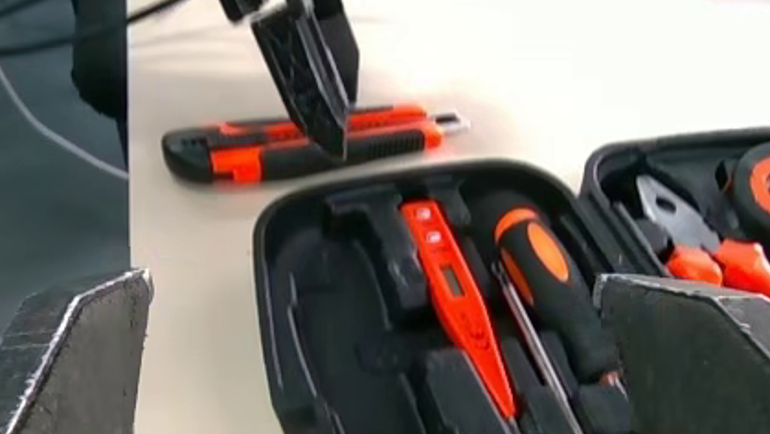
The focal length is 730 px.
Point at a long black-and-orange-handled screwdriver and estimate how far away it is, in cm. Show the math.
Location: (543, 271)
Edge pixels: (527, 305), (579, 273)
Size in the image = √((579 − 527)² + (305 − 273)²) = 61 px
True size ≈ 2.3 cm
Distance = focal length × true size / size in the image = 730 × 2.3 / 61 = 27.5 cm
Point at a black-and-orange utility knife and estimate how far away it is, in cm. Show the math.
Location: (252, 151)
Edge pixels: (167, 160), (457, 131)
Size in the image = √((457 − 167)² + (160 − 131)²) = 291 px
True size ≈ 14.2 cm
Distance = focal length × true size / size in the image = 730 × 14.2 / 291 = 35.6 cm
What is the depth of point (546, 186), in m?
0.307
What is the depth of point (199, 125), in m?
0.378
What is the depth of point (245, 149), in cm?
33.4
